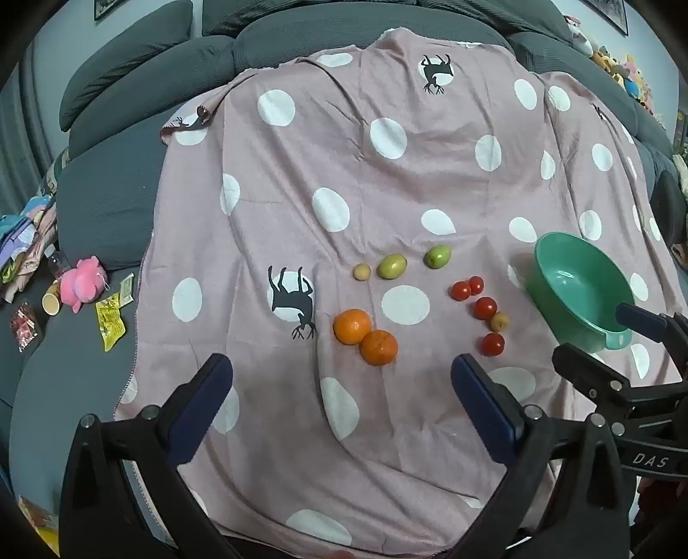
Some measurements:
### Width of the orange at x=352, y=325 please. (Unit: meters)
I'd put it at 0.046m.

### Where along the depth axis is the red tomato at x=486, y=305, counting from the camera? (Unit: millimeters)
Around 315mm.

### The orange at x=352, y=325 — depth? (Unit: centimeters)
Approximately 30.7cm.

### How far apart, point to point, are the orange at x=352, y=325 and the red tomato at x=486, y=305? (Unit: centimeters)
Looks like 18.0cm.

